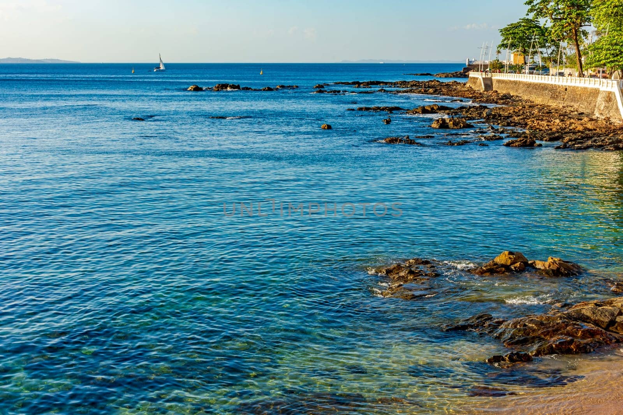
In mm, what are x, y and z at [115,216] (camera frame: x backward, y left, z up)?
(-35250, 12858, -600)

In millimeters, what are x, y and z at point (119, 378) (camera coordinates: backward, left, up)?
(-17359, 6194, -5527)

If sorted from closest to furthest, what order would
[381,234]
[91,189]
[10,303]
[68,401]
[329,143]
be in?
[68,401]
[10,303]
[381,234]
[91,189]
[329,143]

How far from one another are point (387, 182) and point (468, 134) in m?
32.4

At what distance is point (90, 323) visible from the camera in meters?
21.2

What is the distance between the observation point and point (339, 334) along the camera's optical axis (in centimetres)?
2048

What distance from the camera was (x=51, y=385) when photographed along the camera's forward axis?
671 inches

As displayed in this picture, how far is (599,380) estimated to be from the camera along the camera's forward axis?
16.1 m

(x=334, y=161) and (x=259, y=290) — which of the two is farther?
(x=334, y=161)

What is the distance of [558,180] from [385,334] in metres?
33.1

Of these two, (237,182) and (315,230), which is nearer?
(315,230)

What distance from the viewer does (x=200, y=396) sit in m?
16.4

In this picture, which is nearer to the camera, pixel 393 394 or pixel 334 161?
pixel 393 394

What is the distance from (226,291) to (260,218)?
468 inches

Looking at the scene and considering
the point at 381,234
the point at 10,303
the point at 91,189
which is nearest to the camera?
the point at 10,303

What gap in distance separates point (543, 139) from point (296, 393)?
201ft

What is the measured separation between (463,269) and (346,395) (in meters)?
12.4

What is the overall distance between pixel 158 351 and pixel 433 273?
13237 millimetres

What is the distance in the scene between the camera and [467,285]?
80.4 ft

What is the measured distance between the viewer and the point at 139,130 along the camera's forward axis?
78688mm

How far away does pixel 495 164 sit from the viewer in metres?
54.3

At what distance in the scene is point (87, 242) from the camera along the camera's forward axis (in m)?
30.3

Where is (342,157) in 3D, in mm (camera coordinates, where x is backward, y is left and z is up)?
(-59094, -3403, 5544)
